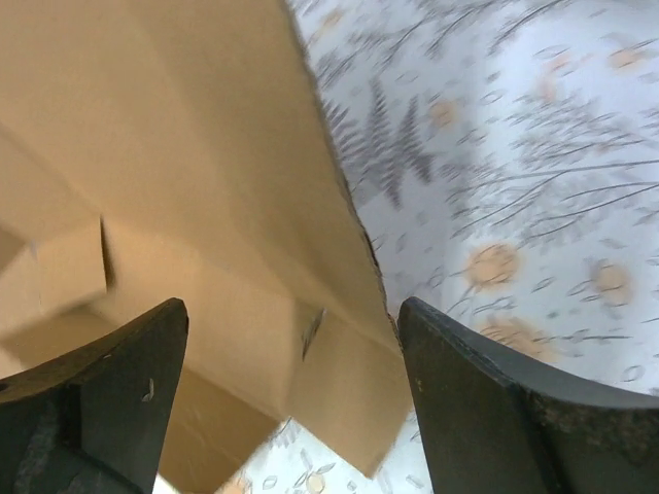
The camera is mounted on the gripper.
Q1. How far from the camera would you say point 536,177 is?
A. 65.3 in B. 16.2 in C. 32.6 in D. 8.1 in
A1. D.

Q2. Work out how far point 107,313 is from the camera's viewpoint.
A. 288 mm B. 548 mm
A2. A.

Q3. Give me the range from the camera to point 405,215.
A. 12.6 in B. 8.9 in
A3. B.

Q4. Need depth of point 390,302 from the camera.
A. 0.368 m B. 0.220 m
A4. B.

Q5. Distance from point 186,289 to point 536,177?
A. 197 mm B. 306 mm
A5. A.

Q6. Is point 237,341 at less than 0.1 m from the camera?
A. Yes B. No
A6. B.

